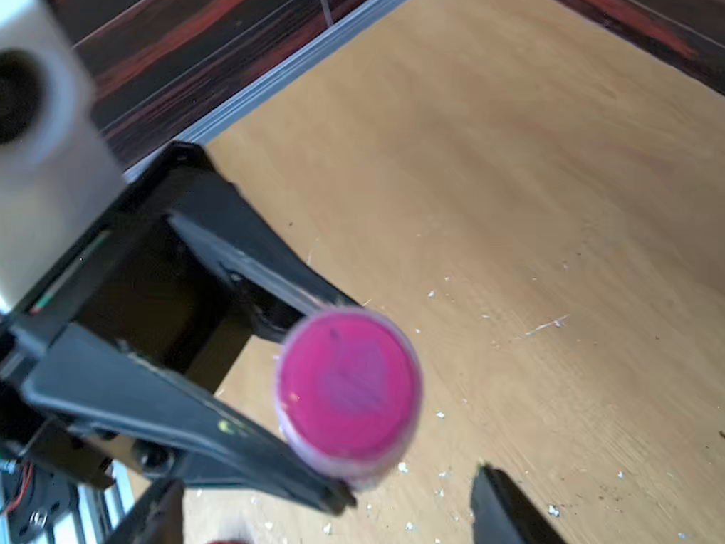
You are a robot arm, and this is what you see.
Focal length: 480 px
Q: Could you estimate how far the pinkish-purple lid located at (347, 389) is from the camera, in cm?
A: 10.0 centimeters.
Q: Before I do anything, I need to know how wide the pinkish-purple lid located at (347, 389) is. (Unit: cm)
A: 3.0 centimeters.
